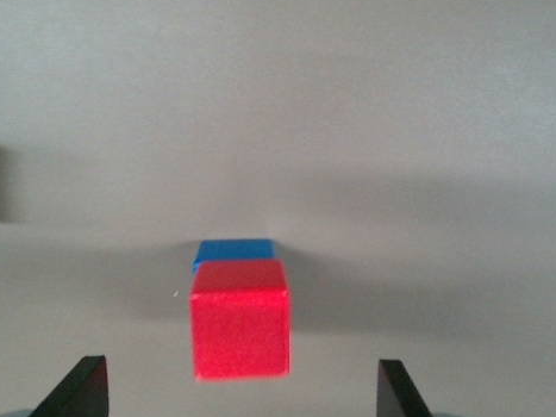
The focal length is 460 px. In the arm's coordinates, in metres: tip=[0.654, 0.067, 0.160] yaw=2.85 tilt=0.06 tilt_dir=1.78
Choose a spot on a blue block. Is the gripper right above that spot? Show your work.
Blue block: at (233, 250)
Where the gripper would land: (251, 298)
Gap right in the image ≈ -0.012 m
Gap up in the image ≈ 0.007 m
Image right, in the arm's axes = (cos(yaw), sin(yaw)) = (cos(2.85), sin(2.85)) = (-0.958, 0.287)
Image up, in the arm's axes = (-sin(yaw), cos(yaw)) = (-0.287, -0.958)
Move = gap right × image right + gap up × image up = -0.012 × (-0.958, 0.287) + 0.007 × (-0.287, -0.958) = (0.009, -0.010) m
Target = tip + move = (0.654, 0.067) + (0.009, -0.010) = (0.663, 0.057) m
Length of the move = √(0.009² + (-0.010)²) = 0.013 m
Lined up (within 0.02 m)? 0.013 < 0.02, so yes
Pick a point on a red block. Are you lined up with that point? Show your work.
Red block: at (241, 319)
Where the gripper would land: (251, 298)
Gap right in the image ≈ -0.005 m
Gap up in the image ≈ -0.011 m
Image right, in the arm's axes = (cos(yaw), sin(yaw)) = (cos(2.85), sin(2.85)) = (-0.958, 0.287)
Image up, in the arm's axes = (-sin(yaw), cos(yaw)) = (-0.287, -0.958)
Move = gap right × image right + gap up × image up = -0.005 × (-0.958, 0.287) + (-0.011) × (-0.287, -0.958) = (0.008, 0.009) m
Target = tip + move = (0.654, 0.067) + (0.008, 0.009) = (0.662, 0.076) m
Length of the move = √(0.008² + 0.009²) = 0.012 m
Lined up (within 0.02 m)? 0.012 < 0.02, so yes
